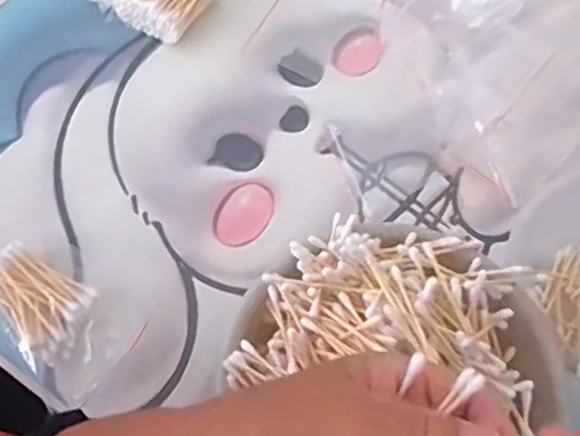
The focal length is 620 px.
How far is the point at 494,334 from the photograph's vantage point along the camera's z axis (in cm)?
36.5

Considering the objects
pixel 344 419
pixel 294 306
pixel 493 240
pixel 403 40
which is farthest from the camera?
pixel 403 40

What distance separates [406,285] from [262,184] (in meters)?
0.147

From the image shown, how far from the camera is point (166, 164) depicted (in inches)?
17.78

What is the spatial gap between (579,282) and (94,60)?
1.298 ft

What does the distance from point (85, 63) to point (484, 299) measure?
341 mm

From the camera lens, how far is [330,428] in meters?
0.235

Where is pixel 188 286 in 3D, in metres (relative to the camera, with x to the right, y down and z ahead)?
(-0.069, 0.046, 0.416)

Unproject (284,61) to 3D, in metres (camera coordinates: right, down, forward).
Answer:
(-0.005, -0.127, 0.498)

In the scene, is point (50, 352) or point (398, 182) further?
point (398, 182)

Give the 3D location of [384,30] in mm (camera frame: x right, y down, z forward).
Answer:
(78, -156, 512)

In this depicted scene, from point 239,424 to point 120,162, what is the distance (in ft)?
0.855

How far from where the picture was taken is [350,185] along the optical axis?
45.7cm

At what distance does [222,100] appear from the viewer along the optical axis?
477 mm

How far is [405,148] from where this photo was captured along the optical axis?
0.470 m

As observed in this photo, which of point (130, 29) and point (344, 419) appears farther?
point (130, 29)

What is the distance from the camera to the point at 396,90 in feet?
1.591

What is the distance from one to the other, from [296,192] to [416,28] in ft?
0.578

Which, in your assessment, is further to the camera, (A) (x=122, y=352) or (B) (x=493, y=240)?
(B) (x=493, y=240)

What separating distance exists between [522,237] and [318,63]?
0.206m

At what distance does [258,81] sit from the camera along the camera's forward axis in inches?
19.20

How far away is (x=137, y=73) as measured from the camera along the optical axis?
18.95 inches

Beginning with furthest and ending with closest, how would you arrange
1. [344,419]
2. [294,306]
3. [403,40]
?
[403,40], [294,306], [344,419]
